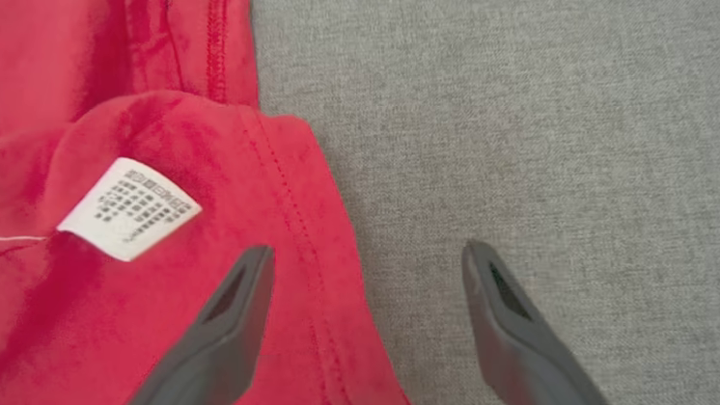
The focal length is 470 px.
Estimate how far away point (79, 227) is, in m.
0.121
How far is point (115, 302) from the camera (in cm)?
15.3
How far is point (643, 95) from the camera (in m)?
0.150
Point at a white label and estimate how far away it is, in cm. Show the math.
Position in the image: (127, 209)
Edge pixels: (101, 250), (165, 177)
Size in pixels = √((165 − 101)² + (250 − 177)²) = 97 px
Real size ≈ 2.5 cm
Depth = focal length × real size / size in pixels = 470 × 2.5 / 97 = 12.1 cm
